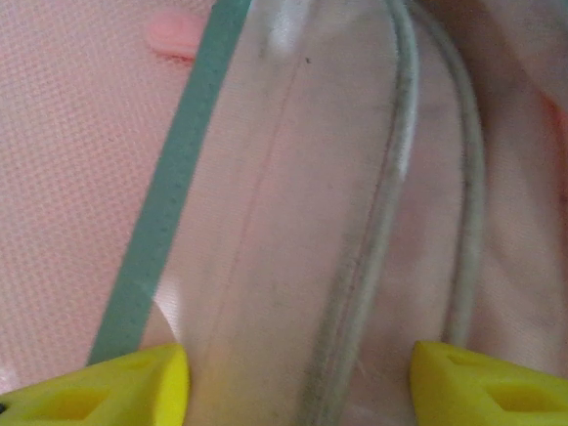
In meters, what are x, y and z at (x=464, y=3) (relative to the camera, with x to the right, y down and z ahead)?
(0.051, -0.059, 0.107)

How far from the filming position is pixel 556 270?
98 mm

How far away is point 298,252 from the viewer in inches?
3.73

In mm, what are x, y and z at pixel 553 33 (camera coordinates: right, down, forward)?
(70, -46, 98)

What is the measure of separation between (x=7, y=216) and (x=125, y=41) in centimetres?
5.6

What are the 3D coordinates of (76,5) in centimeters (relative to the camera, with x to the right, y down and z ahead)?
(-5.8, -5.8, 10.9)

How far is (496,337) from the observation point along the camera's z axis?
0.311 ft

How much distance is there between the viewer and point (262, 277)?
9.3 cm

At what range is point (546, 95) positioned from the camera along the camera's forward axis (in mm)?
104

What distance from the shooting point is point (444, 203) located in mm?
101

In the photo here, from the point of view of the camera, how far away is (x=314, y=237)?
0.096 meters

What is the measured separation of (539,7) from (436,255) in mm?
70

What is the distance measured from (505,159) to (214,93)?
0.269 ft

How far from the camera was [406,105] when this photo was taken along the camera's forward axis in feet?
0.337

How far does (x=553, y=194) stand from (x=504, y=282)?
0.092 ft

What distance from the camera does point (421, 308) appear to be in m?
0.094

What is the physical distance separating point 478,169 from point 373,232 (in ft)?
0.118
